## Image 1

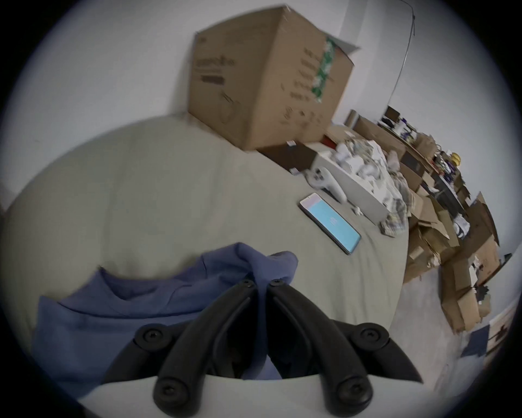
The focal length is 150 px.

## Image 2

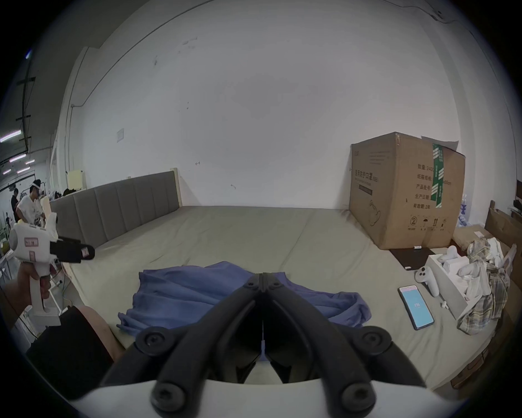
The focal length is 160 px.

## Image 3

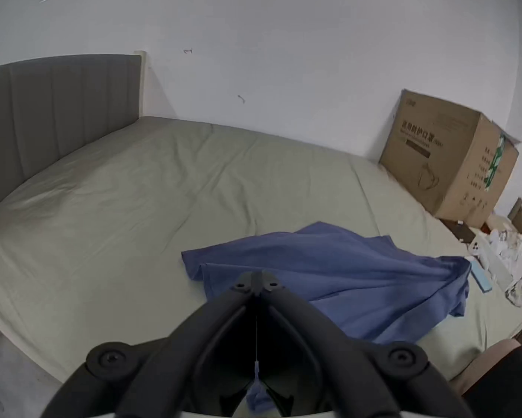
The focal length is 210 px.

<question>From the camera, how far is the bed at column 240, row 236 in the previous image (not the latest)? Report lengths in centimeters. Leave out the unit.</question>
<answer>75.8</answer>
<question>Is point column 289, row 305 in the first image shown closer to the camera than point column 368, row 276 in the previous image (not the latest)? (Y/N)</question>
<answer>Y.</answer>
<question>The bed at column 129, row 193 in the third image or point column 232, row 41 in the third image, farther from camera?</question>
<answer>point column 232, row 41 in the third image</answer>
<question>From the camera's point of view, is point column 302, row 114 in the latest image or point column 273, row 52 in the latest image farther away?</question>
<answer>point column 302, row 114 in the latest image</answer>
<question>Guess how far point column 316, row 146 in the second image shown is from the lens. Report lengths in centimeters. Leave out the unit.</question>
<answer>105.0</answer>
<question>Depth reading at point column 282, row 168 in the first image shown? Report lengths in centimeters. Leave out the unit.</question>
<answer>44.7</answer>
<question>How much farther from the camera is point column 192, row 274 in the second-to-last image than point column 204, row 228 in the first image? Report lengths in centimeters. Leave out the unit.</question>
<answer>18.4</answer>
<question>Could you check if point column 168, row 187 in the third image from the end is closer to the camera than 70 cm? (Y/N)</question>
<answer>Y.</answer>
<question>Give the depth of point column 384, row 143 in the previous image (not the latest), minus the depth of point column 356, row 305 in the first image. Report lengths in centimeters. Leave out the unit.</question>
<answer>30.3</answer>
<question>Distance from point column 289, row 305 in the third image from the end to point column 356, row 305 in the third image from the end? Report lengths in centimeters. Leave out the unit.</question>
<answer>23.7</answer>
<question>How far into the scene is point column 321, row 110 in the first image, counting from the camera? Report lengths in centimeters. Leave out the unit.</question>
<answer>55.2</answer>
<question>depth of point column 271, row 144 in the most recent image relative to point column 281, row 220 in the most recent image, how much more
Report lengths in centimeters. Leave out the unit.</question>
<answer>47.0</answer>
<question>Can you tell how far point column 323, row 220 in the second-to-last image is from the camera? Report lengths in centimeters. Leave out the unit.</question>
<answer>91.6</answer>
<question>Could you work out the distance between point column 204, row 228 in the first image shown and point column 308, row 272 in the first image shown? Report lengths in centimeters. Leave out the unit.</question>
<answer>18.9</answer>
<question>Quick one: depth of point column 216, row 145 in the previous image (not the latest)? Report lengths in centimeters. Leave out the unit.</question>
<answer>121.9</answer>
